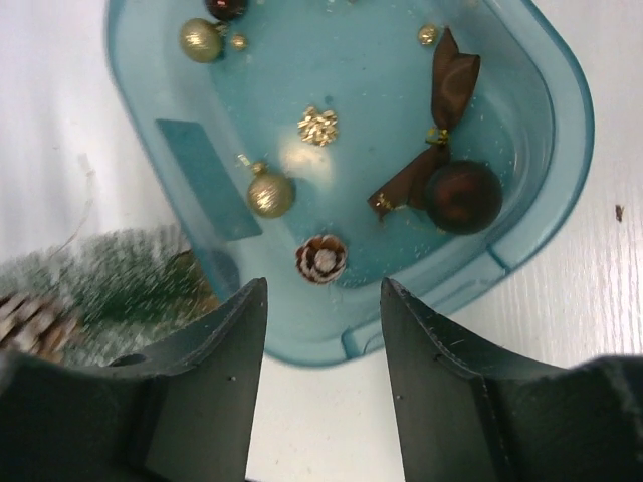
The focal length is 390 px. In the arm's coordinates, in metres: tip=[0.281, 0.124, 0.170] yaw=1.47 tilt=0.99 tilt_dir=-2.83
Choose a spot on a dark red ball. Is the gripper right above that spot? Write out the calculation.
Dark red ball: pixel (463, 193)
Going straight down, the gripper lands at: (437, 264)
Error right in the image ≈ 0.028 m
Error up in the image ≈ 0.045 m
Image right, in the arm's axes = (cos(yaw), sin(yaw)) = (cos(1.47), sin(1.47)) = (0.101, 0.995)
Image up, in the arm's axes = (-sin(yaw), cos(yaw)) = (-0.995, 0.101)
Move = error right × image right + error up × image up = 0.028 × (0.101, 0.995) + 0.045 × (-0.995, 0.101) = (-0.042, 0.032) m
New position = tip + move = (0.281, 0.124) + (-0.042, 0.032) = (0.239, 0.156) m
Distance to move = √((-0.042)² + 0.032²) = 0.053 m
Lined up (within 0.02 m)? 0.053 ≥ 0.02, so no
